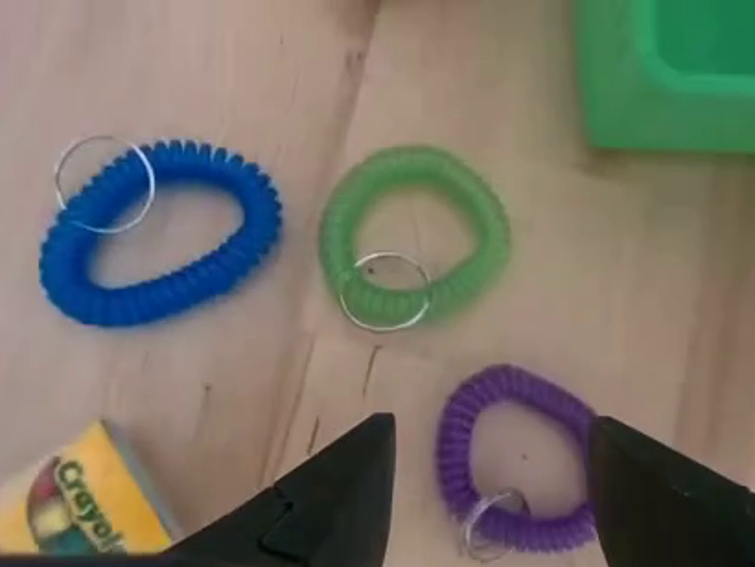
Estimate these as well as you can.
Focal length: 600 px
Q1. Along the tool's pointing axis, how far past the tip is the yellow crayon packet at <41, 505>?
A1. About 0.009 m

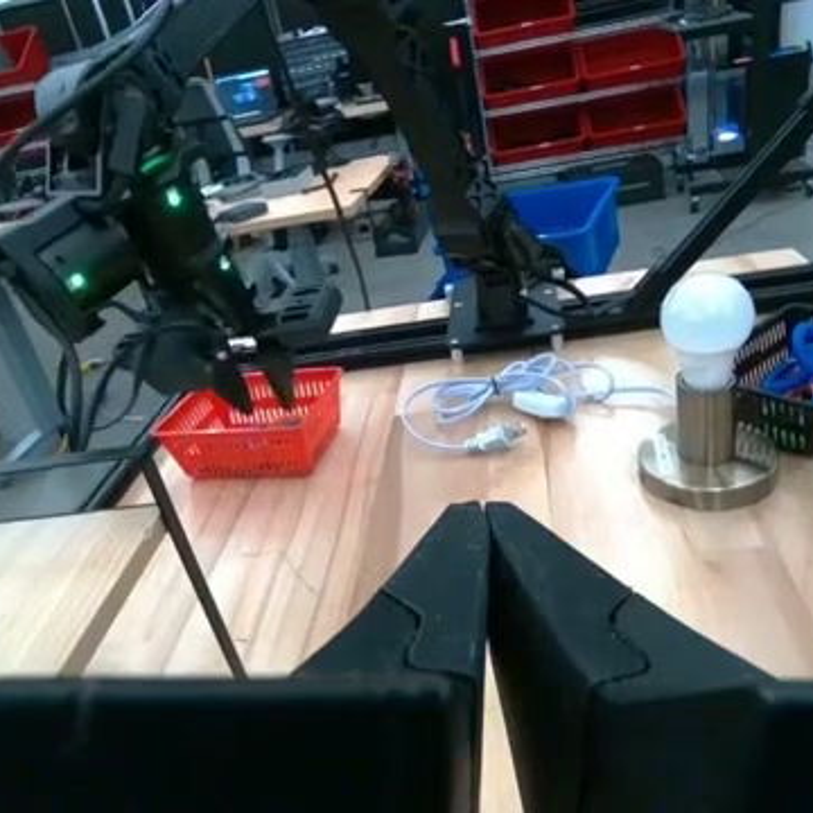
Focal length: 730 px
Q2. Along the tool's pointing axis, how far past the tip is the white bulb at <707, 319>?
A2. About 0.368 m

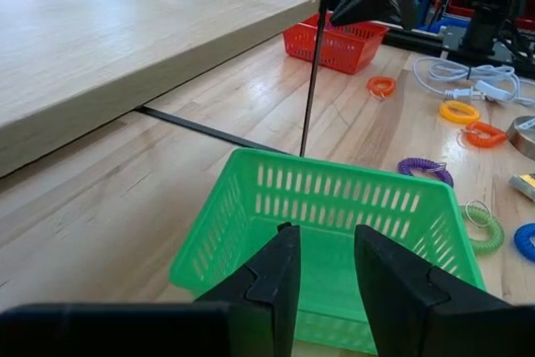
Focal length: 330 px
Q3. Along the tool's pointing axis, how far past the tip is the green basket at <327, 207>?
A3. About 0.130 m

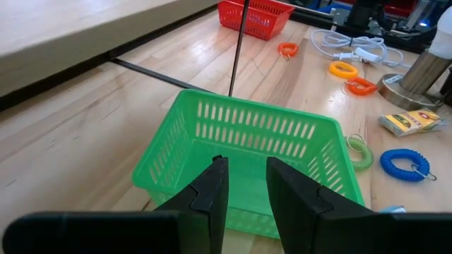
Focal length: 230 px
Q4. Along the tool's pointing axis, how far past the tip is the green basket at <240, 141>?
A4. About 0.131 m

